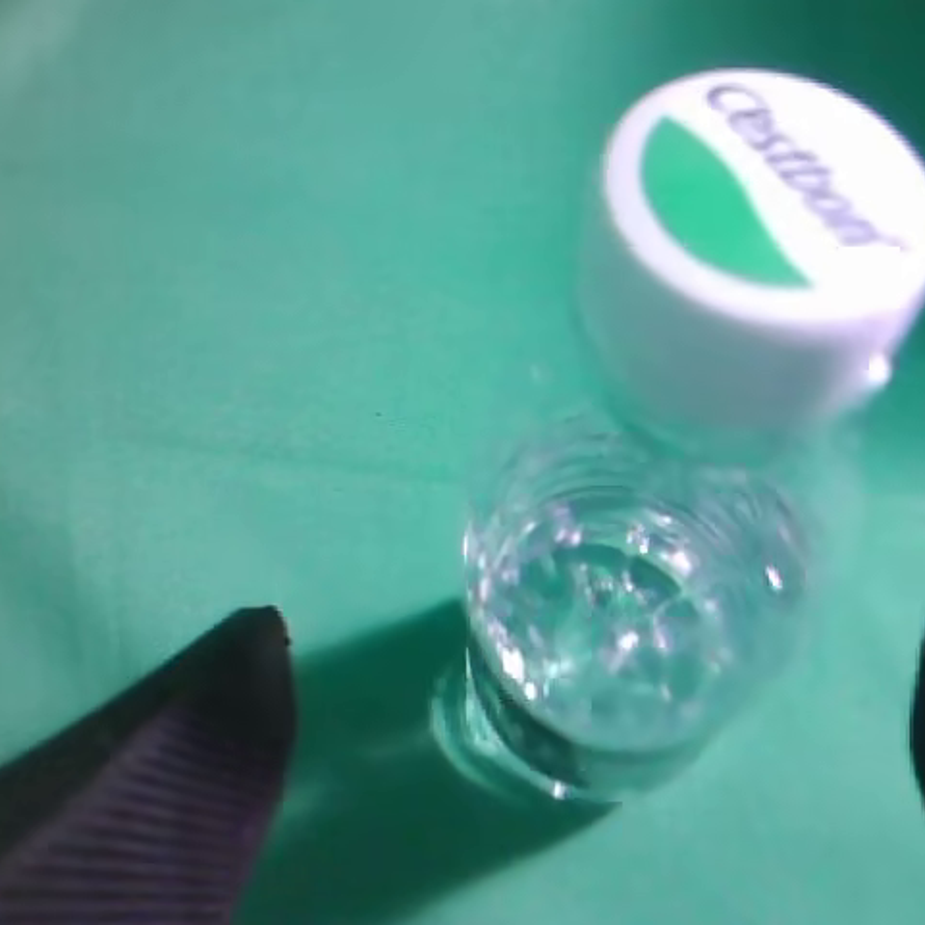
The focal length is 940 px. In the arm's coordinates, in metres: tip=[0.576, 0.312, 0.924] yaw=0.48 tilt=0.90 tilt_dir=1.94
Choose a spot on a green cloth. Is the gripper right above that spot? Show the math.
Green cloth: pixel (228, 290)
Spot straight below the gripper: (540, 822)
Error right in the image ≈ -0.097 m
Error up in the image ≈ 0.143 m
Image right, in the arm's axes = (cos(yaw), sin(yaw)) = (cos(0.48), sin(0.48)) = (0.887, 0.462)
Image up, in the arm's axes = (-sin(yaw), cos(yaw)) = (-0.462, 0.887)
Move = error right × image right + error up × image up = -0.097 × (0.887, 0.462) + 0.143 × (-0.462, 0.887) = (-0.152, 0.082) m
New position = tip + move = (0.576, 0.312) + (-0.152, 0.082) = (0.424, 0.394) m
Distance to move = √((-0.152)² + 0.082²) = 0.173 m
Lined up (within 0.02 m)? 0.173 ≥ 0.02, so no
